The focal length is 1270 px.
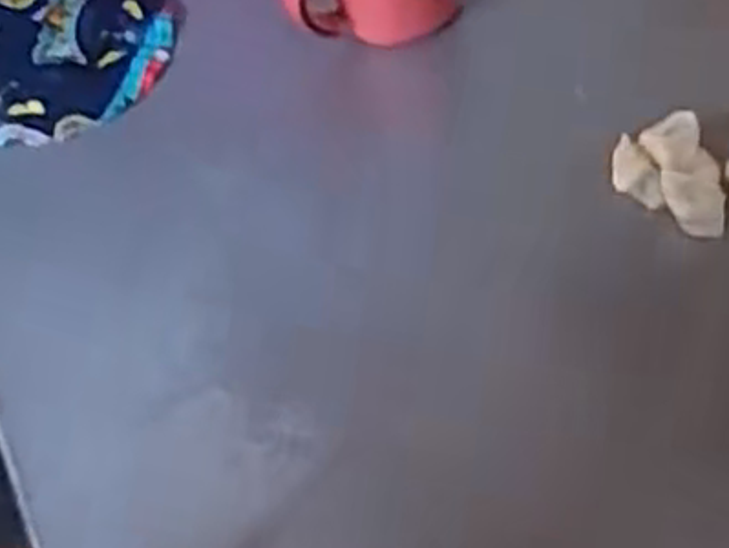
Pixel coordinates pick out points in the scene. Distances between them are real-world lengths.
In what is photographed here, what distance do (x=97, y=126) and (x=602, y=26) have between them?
0.47 meters

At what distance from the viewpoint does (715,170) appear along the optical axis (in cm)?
75.4

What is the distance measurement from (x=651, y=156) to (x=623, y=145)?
22mm

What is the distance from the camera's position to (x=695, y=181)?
73.9cm

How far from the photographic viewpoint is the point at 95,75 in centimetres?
93.9

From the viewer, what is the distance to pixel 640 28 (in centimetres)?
112.8

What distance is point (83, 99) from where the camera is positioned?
92.9cm

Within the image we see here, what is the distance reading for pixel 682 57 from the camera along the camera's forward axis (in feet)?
3.69

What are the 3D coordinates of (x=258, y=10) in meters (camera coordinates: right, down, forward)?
(-0.080, -0.203, 0.994)

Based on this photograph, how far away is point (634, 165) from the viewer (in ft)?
2.50

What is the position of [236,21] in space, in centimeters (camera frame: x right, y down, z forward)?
(-9.6, -19.2, 98.2)

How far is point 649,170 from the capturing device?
754 millimetres

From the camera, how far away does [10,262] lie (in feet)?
2.95

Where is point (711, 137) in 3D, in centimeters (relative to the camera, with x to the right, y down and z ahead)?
(21.4, -8.4, 77.3)
